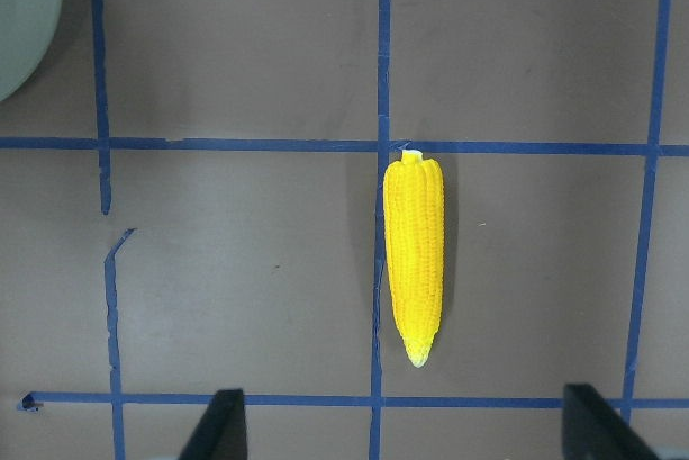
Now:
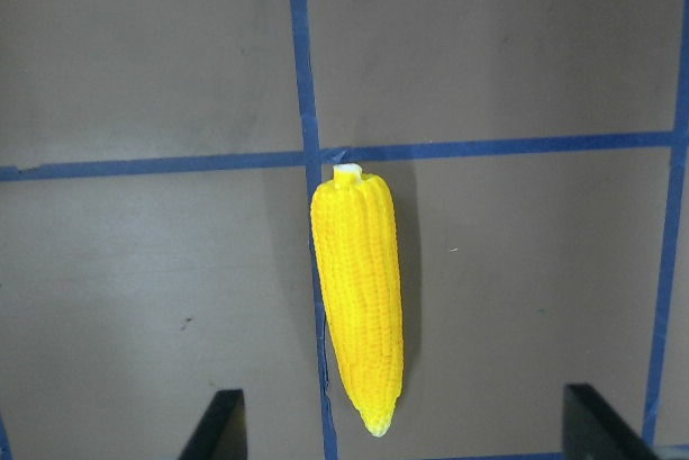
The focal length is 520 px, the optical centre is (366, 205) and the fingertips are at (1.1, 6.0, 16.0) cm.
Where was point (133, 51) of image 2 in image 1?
[262, 61]
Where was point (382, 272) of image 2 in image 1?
[433, 228]
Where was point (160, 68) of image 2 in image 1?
[280, 74]
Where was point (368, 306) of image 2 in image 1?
[422, 252]
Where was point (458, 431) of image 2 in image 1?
[478, 372]
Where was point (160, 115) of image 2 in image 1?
[276, 108]
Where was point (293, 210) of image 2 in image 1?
[365, 186]
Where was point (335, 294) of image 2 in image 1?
[398, 242]
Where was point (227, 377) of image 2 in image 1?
[301, 315]
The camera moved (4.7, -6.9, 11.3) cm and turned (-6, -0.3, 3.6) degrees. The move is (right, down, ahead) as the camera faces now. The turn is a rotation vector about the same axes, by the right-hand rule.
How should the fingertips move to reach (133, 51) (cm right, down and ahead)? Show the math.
Same point in image 1: (262, 61)
Lens distortion: small
Without the rotation = (262, 61) rotated by (6, 0.3, -3.6) degrees = (250, 8)
Shift in x = 250 - 133 = 117 px
Pixels from centre = 250 - 366 = -116 px
Depth = (focal length · move right - pixels from centre · move ahead) / shift = (520 · 4.7 - (-116) · 11.3) / 117 = (2444 - (-1310.8)) / 117 = 3754.8 / 117 = 32.1 cm
Right of the camera = (x - centre x) · depth / focal length = (133 - 366) · 32.1 / 520 = -14.4 cm
Down from the camera = (y - centre y) · depth / focal length = (51 - 205) · 32.1 / 520 = -9.5 cm
Offset = (right, down, depth) - fingertips = (-14.4, -9.5, 32.1) - (1.1, 6.0, 16.0) = (-15.5, -15.5, 16.1) cm
Is that point where the fingertips would close? no
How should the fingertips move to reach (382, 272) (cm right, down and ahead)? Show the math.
Same point in image 1: (433, 228)
Lens distortion: small
Without the rotation = (433, 228) rotated by (6, 0.3, -3.6) degrees = (435, 169)
Shift in y = 169 - 272 = -103 px
Pixels from centre = 169 - 205 = -36 px
Depth = (focal length · move down - pixels from centre · move ahead) / shift = (520 · (-6.9) - (-36) · 11.3) / (-103) = (-3588 - (-406.8)) / (-103) = -3181.2 / (-103) = 30.9 cm
Right of the camera = (x - centre x) · depth / focal length = (382 - 366) · 30.9 / 520 = 1.0 cm
Down from the camera = (y - centre y) · depth / focal length = (272 - 205) · 30.9 / 520 = 4.0 cm
Offset = (right, down, depth) - fingertips = (1.0, 4.0, 30.9) - (1.1, 6.0, 16.0) = (-0.1, -2.0, 14.9) cm
Is that point where the fingertips would close? no
